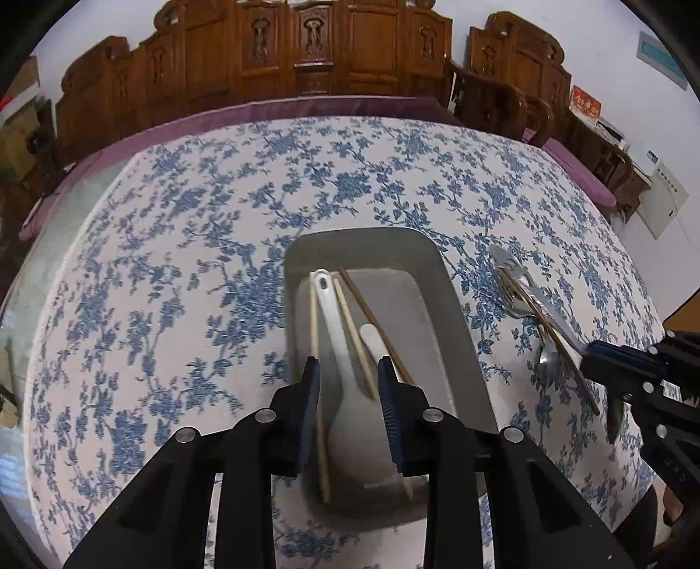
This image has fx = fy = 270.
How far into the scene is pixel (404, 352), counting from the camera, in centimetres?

21.5cm.

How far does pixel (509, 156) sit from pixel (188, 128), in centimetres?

103.4cm.

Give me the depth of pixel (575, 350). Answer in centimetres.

22.0cm.

